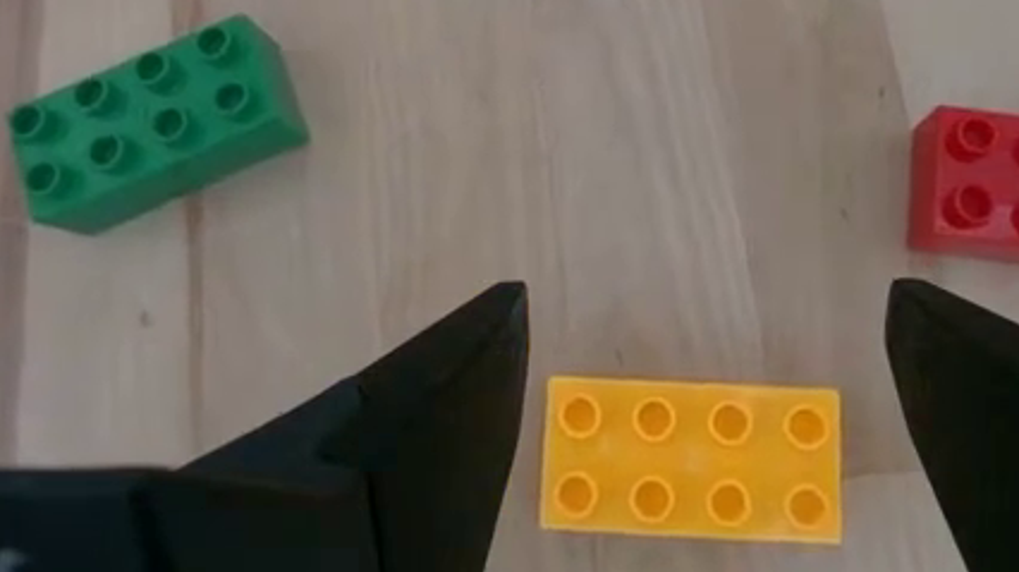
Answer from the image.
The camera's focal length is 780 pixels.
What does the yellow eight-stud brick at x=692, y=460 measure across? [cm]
3.1 centimeters
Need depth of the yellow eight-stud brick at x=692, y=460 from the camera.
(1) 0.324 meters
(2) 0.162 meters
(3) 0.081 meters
(2) 0.162 meters
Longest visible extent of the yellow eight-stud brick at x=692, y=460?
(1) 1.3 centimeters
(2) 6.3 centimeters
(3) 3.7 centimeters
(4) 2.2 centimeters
(2) 6.3 centimeters
